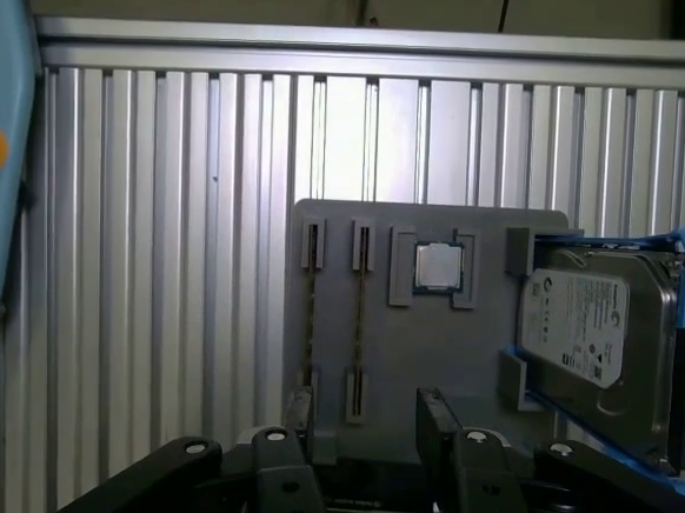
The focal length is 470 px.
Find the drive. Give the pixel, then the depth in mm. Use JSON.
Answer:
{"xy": [590, 345], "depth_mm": 259}

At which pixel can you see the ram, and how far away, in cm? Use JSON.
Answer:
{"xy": [358, 324], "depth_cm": 34.7}

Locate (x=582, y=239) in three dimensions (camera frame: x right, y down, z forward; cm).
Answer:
(14.2, -1.0, 27.7)

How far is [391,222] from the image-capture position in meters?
0.346

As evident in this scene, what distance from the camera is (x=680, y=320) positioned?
0.201 m

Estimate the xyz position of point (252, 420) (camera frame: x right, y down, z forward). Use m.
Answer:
(-0.069, 0.126, 0.353)

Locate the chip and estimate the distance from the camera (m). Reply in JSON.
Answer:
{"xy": [437, 267], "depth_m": 0.337}

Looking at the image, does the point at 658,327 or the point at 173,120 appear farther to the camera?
the point at 173,120

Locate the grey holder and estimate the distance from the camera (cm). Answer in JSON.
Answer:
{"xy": [426, 358], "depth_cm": 35.2}

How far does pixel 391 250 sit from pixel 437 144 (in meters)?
0.088

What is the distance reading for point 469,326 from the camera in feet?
1.154

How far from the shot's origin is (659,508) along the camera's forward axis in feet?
0.281

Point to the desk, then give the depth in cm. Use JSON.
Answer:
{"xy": [168, 204], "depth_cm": 34.7}

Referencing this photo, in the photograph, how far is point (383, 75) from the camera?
0.350 meters

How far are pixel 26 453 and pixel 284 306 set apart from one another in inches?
9.12

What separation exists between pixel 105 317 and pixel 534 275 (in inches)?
12.49

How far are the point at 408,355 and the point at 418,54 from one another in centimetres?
22.7

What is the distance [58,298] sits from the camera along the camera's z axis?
0.346m

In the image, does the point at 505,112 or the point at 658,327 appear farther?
the point at 505,112

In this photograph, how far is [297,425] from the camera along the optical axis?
12.3 centimetres

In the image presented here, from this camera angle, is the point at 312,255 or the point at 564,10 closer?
the point at 312,255

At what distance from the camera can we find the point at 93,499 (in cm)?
8.3
